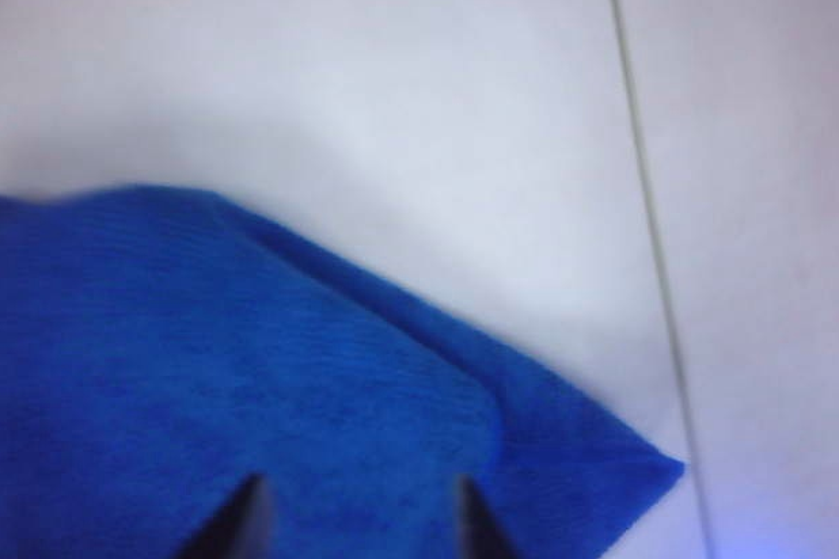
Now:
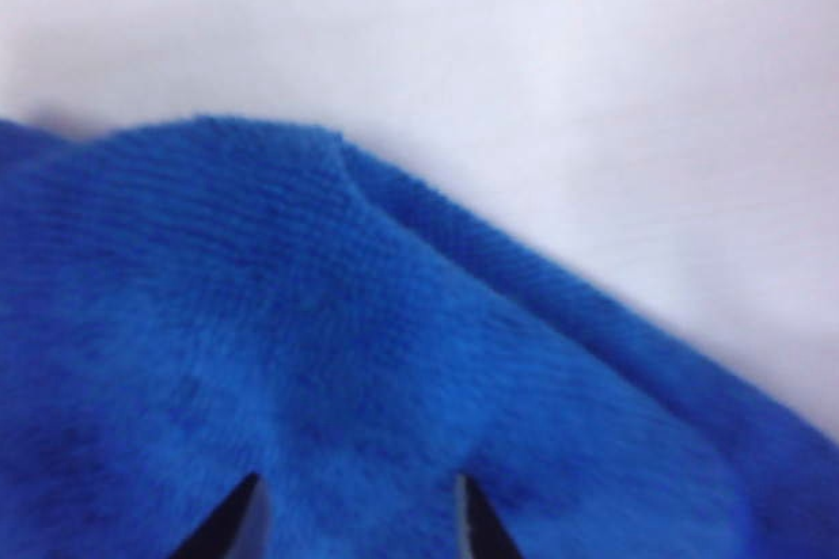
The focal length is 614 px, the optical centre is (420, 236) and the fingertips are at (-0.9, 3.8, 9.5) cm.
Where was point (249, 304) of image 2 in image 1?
[159, 297]
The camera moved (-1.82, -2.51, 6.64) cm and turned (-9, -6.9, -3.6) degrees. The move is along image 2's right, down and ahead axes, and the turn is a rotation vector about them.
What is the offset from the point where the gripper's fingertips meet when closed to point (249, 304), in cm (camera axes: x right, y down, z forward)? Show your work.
Same point in image 1: (159, 297)
Lens distortion: small
With the camera's turn undone = (159, 297) rotated by (9, 6.9, 3.6) degrees = (243, 186)
Shift in y = 186 - 304 = -118 px
Pixels from centre = 186 - 236 = -50 px
Depth = (focal length * move down - pixels from centre * move ahead) / shift = (614 * (-2.51) - (-50) * 6.64) / (-118) = (-1541.14 - (-332)) / (-118) = -1209.14 / (-118) = 10.2 cm
Right of the camera = (x - centre x) * depth / focal length = (249 - 420) * 10.2 / 614 = -2.8 cm
Down from the camera = (y - centre y) * depth / focal length = (304 - 236) * 10.2 / 614 = 1.1 cm
Offset = (right, down, depth) - fingertips = (-2.8, 1.1, 10.2) - (-0.9, 3.8, 9.5) = (-1.9, -2.7, 0.7) cm
Would closing now pinch that exact spot? no
